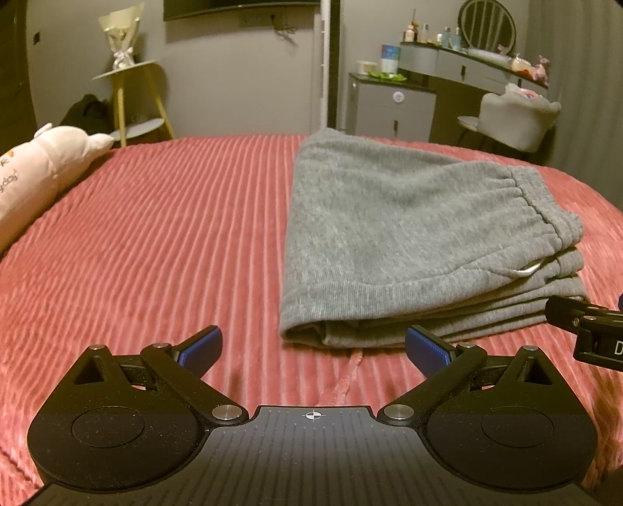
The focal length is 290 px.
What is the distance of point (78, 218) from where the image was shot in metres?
0.320

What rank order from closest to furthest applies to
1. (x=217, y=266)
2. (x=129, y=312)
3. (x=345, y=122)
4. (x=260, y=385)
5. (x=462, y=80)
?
(x=260, y=385), (x=129, y=312), (x=217, y=266), (x=462, y=80), (x=345, y=122)

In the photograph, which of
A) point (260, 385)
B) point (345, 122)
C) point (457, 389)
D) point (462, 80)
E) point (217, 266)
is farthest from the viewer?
point (345, 122)

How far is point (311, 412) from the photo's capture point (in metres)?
0.063

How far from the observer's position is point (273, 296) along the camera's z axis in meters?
0.239

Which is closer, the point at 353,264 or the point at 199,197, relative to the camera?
the point at 353,264

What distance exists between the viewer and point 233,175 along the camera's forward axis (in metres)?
0.398

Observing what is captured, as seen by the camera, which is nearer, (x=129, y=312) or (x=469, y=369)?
(x=469, y=369)

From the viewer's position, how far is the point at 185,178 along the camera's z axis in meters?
0.400

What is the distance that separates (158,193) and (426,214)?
35.4 centimetres

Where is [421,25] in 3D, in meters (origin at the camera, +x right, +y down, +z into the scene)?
(0.600, -1.355, 1.173)

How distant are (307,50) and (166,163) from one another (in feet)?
4.815

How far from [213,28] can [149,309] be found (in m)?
1.830

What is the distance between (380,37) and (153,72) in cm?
141.3

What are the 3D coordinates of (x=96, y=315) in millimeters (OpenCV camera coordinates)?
(-201, 49, 208)

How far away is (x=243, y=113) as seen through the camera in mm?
1640

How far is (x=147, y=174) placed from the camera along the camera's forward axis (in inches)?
16.34

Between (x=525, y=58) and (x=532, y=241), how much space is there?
2.058m

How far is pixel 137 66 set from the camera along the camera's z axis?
1102 mm

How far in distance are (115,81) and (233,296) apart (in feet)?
5.779

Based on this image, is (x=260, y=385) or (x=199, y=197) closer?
(x=260, y=385)

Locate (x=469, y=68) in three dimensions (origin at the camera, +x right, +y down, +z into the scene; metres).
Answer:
(0.763, -0.965, 1.065)

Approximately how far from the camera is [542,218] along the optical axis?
23.8 cm
